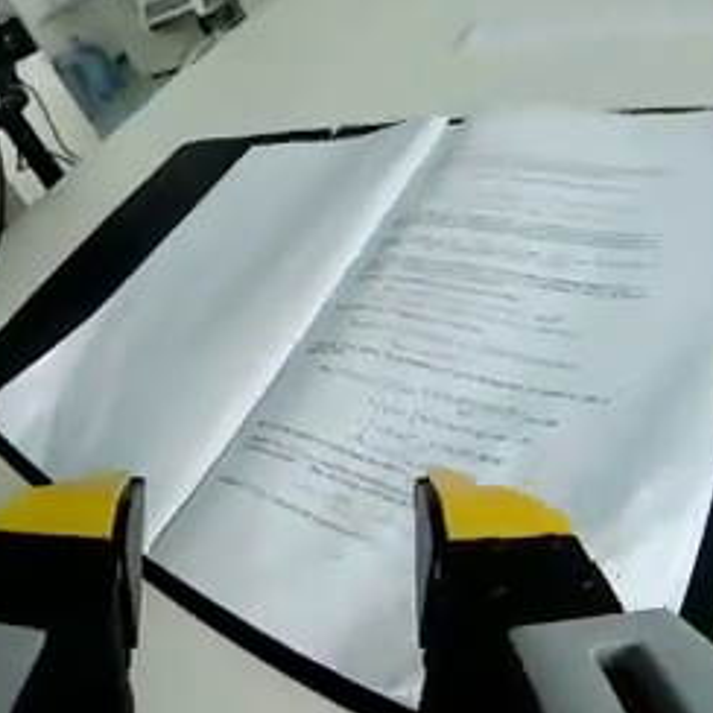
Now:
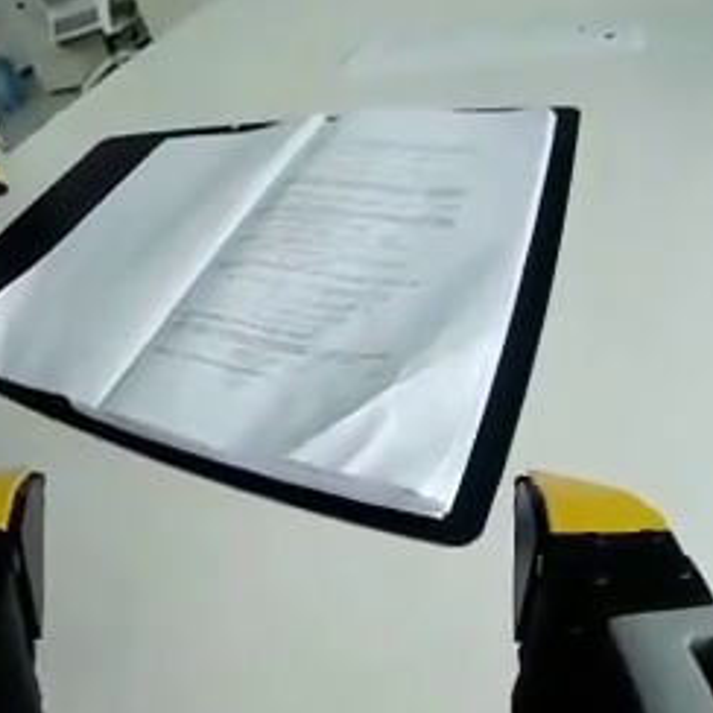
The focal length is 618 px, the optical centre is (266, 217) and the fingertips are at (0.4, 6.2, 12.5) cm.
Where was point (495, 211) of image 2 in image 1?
[696, 263]
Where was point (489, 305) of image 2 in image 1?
[706, 392]
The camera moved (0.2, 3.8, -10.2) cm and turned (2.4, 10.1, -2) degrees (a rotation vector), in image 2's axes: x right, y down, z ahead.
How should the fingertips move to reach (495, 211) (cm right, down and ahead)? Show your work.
Same point in image 1: (696, 263)
Lens distortion: too large to triangulate
Depth by eye ≈ 32.9 cm
Right of the camera ≈ 12.8 cm
Down from the camera ≈ -0.3 cm
From the fingertips = (right, down, depth) − fingertips = (12.8, -0.3, 32.9) − (0.4, 6.2, 12.5) = (12.4, -6.5, 20.4) cm
If I closed now, would that point be between the fingertips? no
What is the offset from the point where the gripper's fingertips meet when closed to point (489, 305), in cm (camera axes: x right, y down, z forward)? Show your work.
Same point in image 1: (706, 392)
Lens distortion: too large to triangulate
Depth by eye ≈ 26.9 cm
Right of the camera ≈ 10.2 cm
Down from the camera ≈ 4.0 cm
From the fingertips = (right, down, depth) − fingertips = (10.2, 4.0, 26.9) − (0.4, 6.2, 12.5) = (9.8, -2.2, 14.4) cm
If I closed now, would that point be between the fingertips? no
